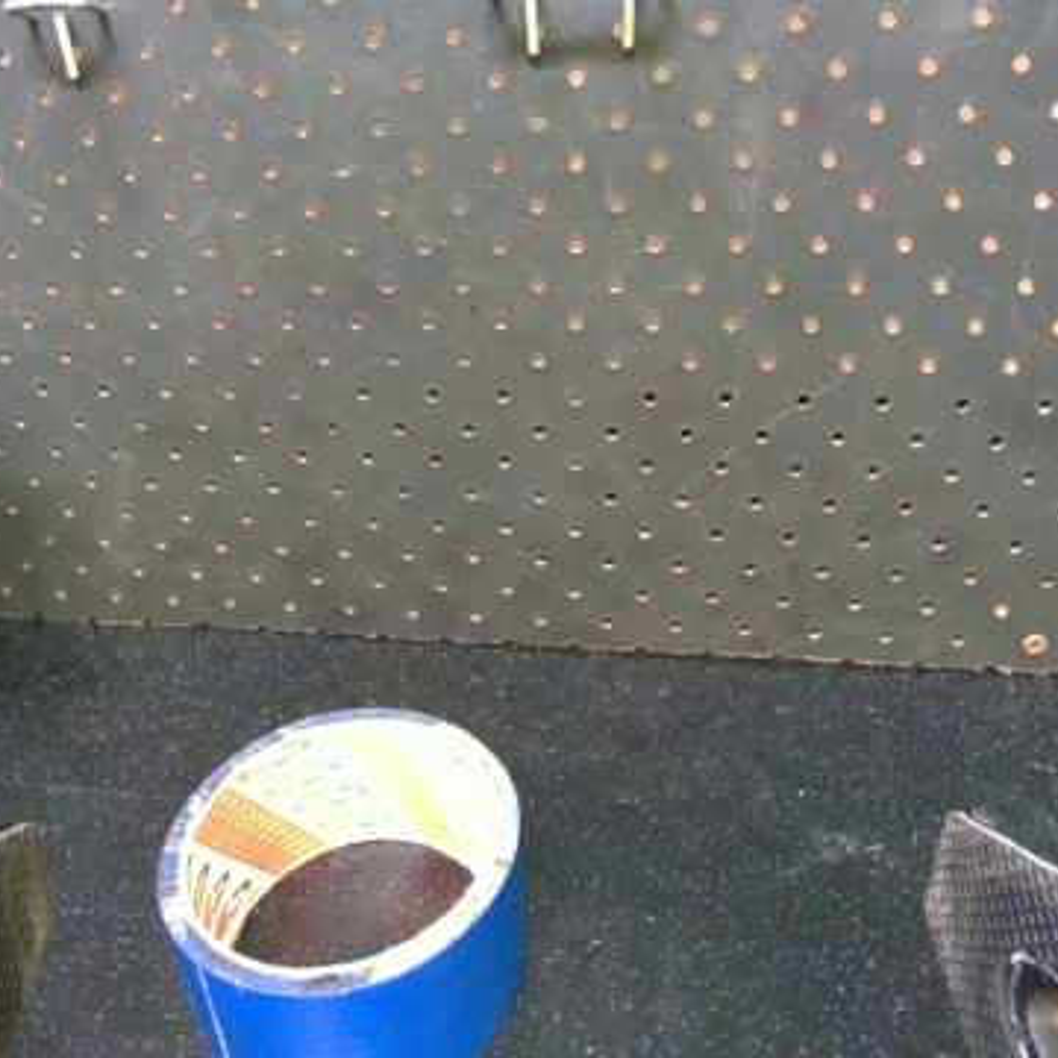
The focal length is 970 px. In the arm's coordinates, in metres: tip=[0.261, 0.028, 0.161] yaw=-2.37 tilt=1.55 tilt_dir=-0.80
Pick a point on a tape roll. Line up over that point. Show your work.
Tape roll: at (365, 780)
Where the gripper would land: below the image
Offset right in the image: about -0.044 m
Offset up in the image: about 0.137 m
Image right, in the arm's axes = (cos(yaw), sin(yaw)) = (cos(-2.37), sin(-2.37)) = (-0.717, -0.697)
Image up, in the arm's axes = (-sin(yaw), cos(yaw)) = (0.697, -0.717)
Move = offset right * image right + offset up * image up = -0.044 * (-0.717, -0.697) + 0.137 * (0.697, -0.717) = (0.127, -0.068) m
Target = tip + move = (0.261, 0.028) + (0.127, -0.068) = (0.388, -0.040) m
Length of the move = sqrt(0.127^2 + (-0.068)^2) = 0.144 m
Lined up to begin with (within 0.02 m)? 0.144 >= 0.02, so no
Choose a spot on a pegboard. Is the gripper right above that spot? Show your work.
Pegboard: at (841, 327)
Where the gripper would land: below the image
Offset right in the image: about 0.111 m
Offset up in the image: about 0.237 m
Image right, in the arm's axes = (cos(yaw), sin(yaw)) = (cos(-2.37), sin(-2.37)) = (-0.717, -0.697)
Image up, in the arm's axes = (-sin(yaw), cos(yaw)) = (0.697, -0.717)
Move = offset right * image right + offset up * image up = 0.111 * (-0.717, -0.697) + 0.237 * (0.697, -0.717) = (0.086, -0.247) m
Target = tip + move = (0.261, 0.028) + (0.086, -0.247) = (0.347, -0.219) m
Length of the move = sqrt(0.086^2 + (-0.247)^2) = 0.262 m
Lined up (within 0.02 m)? 0.262 >= 0.02, so no
